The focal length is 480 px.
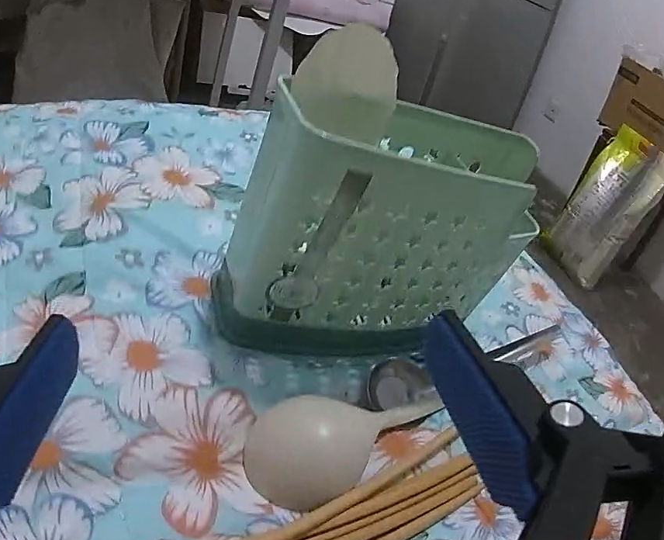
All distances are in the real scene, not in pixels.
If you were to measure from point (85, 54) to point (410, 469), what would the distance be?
1.374 m

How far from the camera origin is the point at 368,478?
230mm

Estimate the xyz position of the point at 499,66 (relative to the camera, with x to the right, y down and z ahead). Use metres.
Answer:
(0.809, -0.901, 1.980)

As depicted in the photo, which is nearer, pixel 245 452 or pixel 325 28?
pixel 245 452

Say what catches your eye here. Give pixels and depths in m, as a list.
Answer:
- green utensil basket [374, 233]: 0.223 m
- cream spoon [313, 448]: 0.211 m

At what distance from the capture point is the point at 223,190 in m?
0.358

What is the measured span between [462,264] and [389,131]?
0.277 ft

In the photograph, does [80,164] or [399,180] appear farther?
[80,164]

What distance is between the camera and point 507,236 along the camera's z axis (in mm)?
259

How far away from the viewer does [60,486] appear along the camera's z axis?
0.536 ft

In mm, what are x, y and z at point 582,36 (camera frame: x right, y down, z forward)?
(1245, -1026, 1853)

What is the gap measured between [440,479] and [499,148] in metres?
0.201

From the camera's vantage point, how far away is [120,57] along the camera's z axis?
4.075ft

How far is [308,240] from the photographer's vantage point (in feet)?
0.720

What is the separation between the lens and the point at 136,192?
0.315 meters

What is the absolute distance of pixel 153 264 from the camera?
279mm

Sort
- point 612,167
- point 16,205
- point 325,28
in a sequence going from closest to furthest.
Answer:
point 16,205 → point 612,167 → point 325,28

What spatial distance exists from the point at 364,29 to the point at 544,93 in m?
2.338
